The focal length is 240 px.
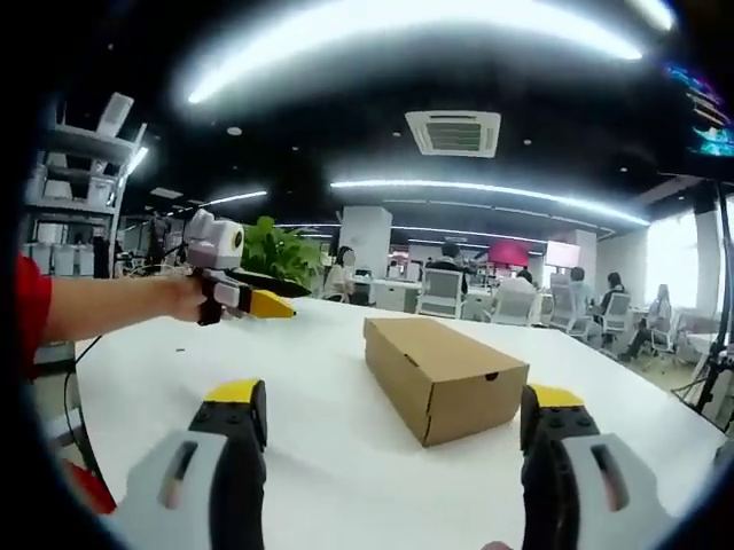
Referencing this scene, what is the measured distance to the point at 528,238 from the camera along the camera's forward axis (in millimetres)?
4619

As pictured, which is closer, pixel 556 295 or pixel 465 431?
pixel 465 431

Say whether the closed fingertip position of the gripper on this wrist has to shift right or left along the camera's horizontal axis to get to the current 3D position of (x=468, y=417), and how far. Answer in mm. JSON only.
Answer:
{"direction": "right", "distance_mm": 89}

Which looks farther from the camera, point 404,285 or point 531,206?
point 531,206

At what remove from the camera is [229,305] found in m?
0.228

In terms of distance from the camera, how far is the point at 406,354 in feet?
0.994

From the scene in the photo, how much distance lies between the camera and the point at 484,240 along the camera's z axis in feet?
15.545

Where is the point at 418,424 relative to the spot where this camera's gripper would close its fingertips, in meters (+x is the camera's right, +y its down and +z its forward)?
(0.027, 0.118, 0.121)

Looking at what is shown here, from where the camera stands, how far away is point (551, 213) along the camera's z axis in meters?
4.239

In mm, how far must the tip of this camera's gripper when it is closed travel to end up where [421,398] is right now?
143

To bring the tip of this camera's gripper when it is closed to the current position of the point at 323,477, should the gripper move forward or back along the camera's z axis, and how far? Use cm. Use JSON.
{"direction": "forward", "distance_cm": 4.3}

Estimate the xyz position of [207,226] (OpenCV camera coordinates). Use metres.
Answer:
(-0.222, -0.066, 0.234)

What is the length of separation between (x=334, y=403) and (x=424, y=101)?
255.2 centimetres

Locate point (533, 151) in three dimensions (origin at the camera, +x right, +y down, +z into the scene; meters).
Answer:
(1.876, -1.621, 2.325)

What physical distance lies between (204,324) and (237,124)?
10.430ft

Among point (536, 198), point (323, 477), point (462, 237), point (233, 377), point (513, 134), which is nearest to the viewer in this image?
point (323, 477)

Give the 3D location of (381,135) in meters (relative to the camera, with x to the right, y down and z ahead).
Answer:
(-0.055, -1.773, 2.603)

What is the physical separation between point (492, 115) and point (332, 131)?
1875 mm

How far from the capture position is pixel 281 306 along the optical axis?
0.232 meters

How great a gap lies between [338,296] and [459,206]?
3.293 metres

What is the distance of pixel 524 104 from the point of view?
5.182 ft

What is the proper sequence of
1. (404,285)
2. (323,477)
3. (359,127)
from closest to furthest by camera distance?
1. (323,477)
2. (359,127)
3. (404,285)

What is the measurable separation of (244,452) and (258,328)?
64.9cm

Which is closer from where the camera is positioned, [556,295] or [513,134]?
[513,134]

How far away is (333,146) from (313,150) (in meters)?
0.335

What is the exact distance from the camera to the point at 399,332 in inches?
16.31

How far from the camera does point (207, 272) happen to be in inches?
9.16
